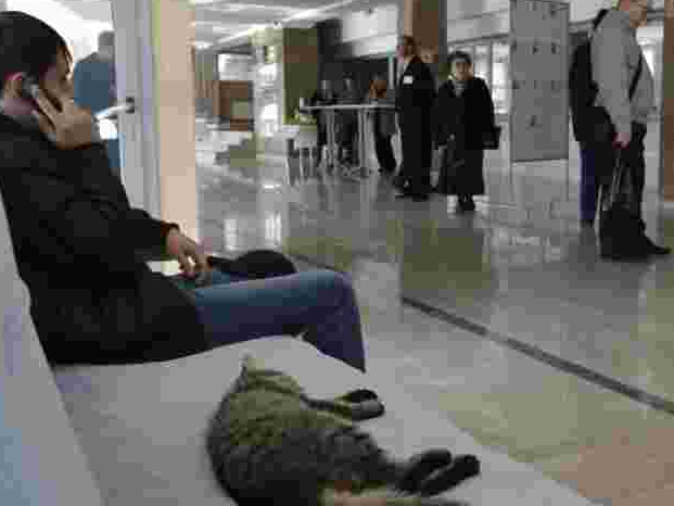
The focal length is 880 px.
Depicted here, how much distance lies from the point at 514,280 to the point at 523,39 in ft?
9.82

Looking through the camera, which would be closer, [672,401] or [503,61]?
[672,401]

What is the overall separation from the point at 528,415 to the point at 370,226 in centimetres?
420

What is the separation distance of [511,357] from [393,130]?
9.77 meters

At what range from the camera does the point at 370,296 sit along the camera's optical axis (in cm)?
390

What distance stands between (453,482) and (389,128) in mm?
11427

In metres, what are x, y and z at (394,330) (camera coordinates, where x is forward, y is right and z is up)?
(3.29, 0.21, -0.29)

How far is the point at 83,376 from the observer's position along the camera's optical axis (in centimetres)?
146

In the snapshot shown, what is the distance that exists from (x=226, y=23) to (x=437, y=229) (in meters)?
13.4

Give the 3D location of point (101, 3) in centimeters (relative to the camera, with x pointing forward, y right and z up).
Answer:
(398, -102, 109)

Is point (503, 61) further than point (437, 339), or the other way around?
point (503, 61)

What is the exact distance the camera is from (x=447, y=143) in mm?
7679

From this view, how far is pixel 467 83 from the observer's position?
7431 millimetres

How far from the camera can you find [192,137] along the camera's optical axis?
4109 mm

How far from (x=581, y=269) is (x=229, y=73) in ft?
74.0

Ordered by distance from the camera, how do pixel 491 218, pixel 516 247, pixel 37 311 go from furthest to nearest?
1. pixel 491 218
2. pixel 516 247
3. pixel 37 311

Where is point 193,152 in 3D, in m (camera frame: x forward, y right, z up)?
(4.10, -0.65, 0.46)

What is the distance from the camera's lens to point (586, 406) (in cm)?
233

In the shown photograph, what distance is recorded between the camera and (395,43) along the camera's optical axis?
1466 centimetres

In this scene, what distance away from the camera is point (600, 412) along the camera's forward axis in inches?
90.1

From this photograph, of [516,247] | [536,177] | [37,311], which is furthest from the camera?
[536,177]

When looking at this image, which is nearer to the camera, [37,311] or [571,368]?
[37,311]

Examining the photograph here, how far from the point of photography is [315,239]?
19.1 feet
